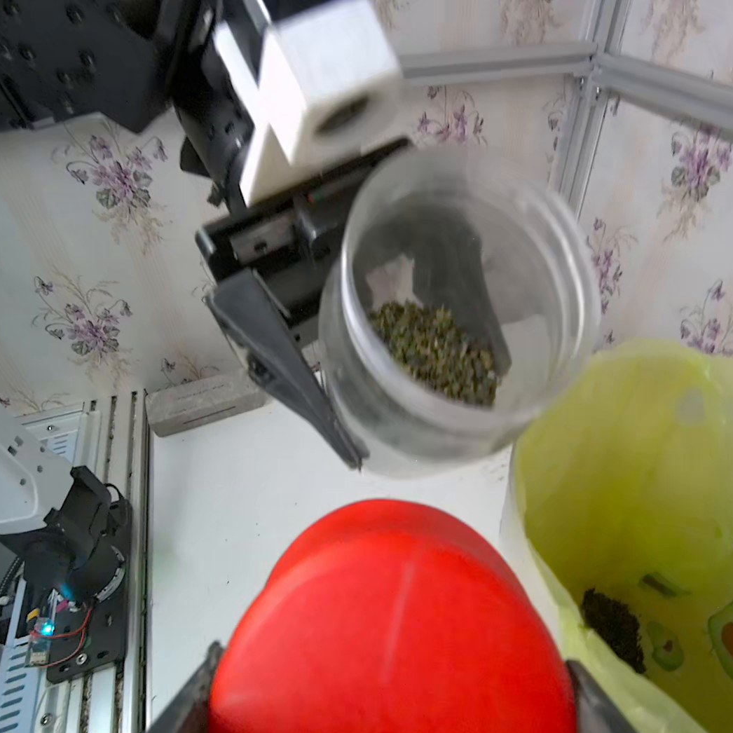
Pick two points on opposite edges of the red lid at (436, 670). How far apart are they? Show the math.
True span: about 6.0 cm
Edges: (218, 670), (565, 670)
Span in pixels = 565 - 218 = 347 px
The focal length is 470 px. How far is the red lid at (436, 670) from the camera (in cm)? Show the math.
Distance from the camera = focal length * true span / span in pixels = 470 * 6.0 / 347 = 8.1 cm
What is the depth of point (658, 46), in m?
0.60
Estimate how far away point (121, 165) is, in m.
0.57
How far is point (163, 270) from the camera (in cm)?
66.6
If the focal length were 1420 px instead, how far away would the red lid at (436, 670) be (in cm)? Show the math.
Distance from the camera = focal length * true span / span in pixels = 1420 * 6.0 / 347 = 24.6 cm
